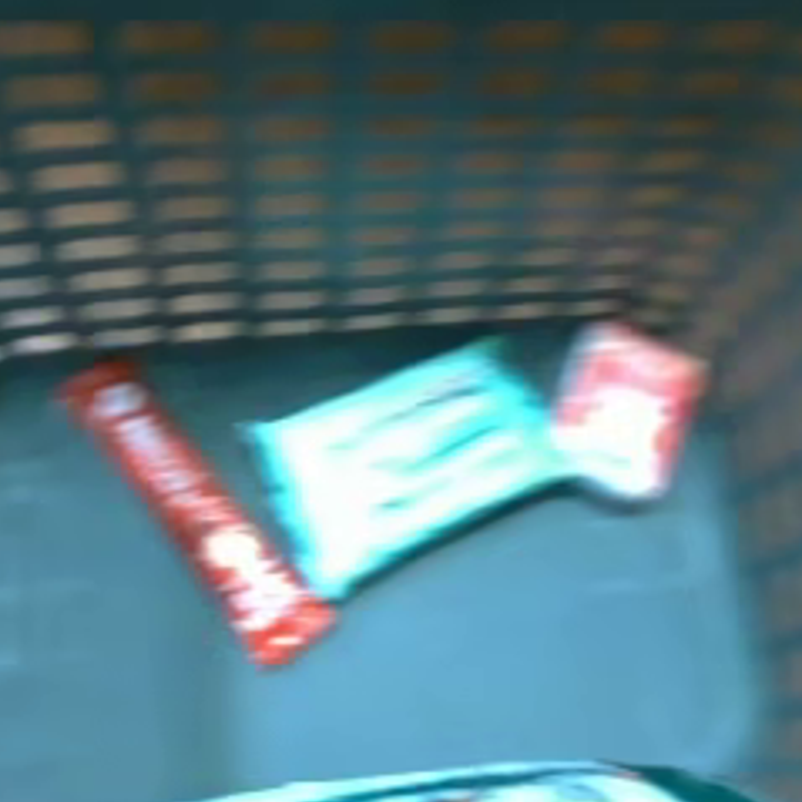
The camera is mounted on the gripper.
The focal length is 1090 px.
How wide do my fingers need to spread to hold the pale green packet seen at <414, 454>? The pale green packet seen at <414, 454>: about 75 mm.
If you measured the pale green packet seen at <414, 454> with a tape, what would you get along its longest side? Best guess, 126 mm.
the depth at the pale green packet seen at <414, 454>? 482 mm or so.
